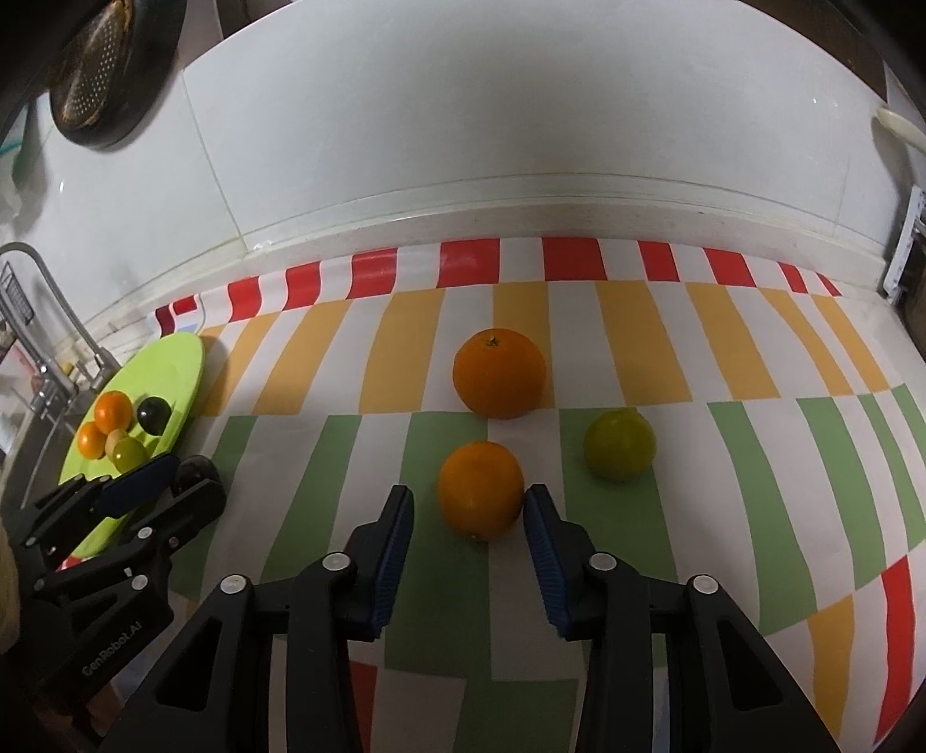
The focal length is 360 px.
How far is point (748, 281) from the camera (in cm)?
20.8
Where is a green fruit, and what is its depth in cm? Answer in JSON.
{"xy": [618, 445], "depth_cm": 12.4}
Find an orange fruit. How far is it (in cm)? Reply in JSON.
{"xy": [499, 369], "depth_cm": 14.6}
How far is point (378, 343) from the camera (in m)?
0.21
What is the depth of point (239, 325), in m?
0.27
